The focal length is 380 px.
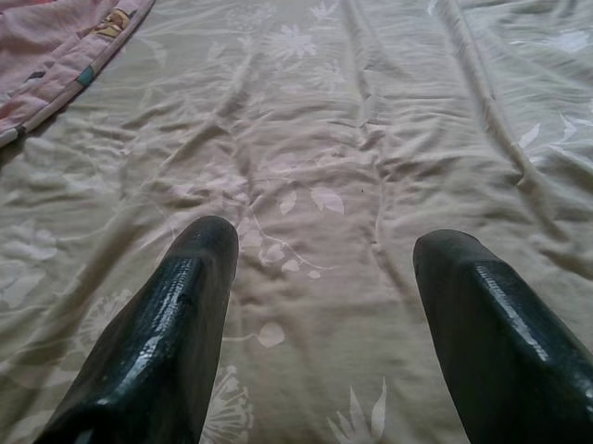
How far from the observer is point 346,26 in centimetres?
56.6

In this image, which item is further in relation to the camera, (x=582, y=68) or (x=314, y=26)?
(x=314, y=26)

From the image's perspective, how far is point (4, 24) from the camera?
1.781 ft

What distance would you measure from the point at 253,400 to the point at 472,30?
55.6cm

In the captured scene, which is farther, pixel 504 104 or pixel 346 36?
pixel 346 36

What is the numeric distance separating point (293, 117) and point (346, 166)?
0.338 ft

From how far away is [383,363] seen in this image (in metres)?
0.28

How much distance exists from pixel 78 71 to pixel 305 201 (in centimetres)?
39.4

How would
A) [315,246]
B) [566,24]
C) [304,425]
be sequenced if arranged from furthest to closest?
[566,24], [315,246], [304,425]

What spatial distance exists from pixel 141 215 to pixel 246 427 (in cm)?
23.0

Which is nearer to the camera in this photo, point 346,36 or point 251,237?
point 251,237

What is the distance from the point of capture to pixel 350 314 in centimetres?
30.6

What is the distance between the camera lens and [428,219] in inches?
13.81

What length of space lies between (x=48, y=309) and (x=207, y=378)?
0.33 meters

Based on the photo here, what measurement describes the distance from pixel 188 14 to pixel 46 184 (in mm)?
389

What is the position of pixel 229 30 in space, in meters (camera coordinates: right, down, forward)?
(-0.108, -0.302, 0.589)

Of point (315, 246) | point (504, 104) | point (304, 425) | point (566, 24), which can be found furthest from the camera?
point (566, 24)

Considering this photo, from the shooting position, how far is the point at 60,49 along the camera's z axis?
54.3 cm

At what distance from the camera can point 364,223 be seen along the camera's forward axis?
0.36m

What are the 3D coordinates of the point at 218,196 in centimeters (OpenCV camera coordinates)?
(-8.3, -2.5, 39.2)

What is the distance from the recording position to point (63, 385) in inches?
11.58

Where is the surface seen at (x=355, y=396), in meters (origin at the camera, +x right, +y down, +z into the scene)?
(0.042, 0.129, 0.271)

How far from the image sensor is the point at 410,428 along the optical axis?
260 mm
